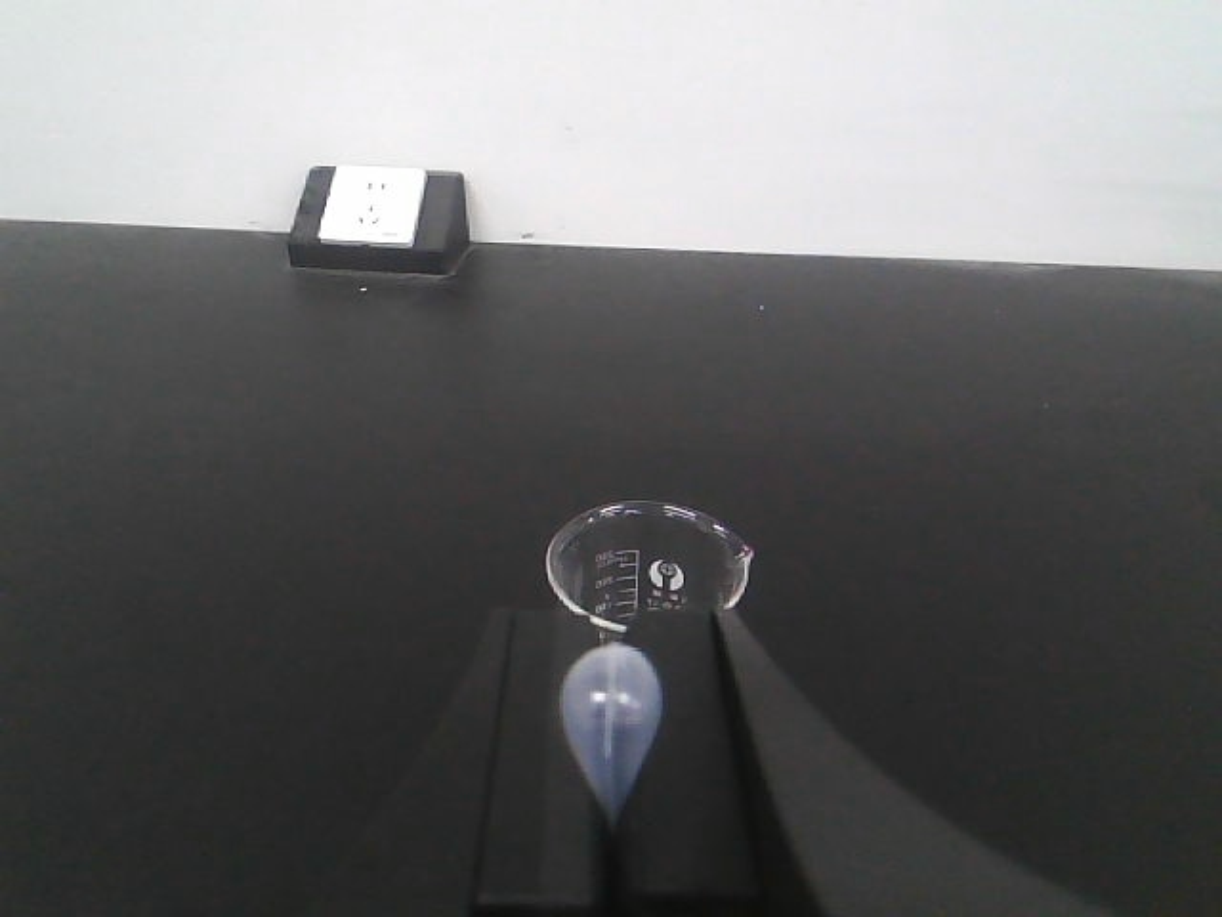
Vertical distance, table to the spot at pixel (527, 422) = 0 mm
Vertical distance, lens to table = 313 mm
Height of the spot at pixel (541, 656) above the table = 237 mm
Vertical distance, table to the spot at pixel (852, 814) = 248 mm
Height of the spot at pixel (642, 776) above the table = 239 mm
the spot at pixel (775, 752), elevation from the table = 245 mm
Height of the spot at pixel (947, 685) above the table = 0 mm
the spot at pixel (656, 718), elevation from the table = 238 mm
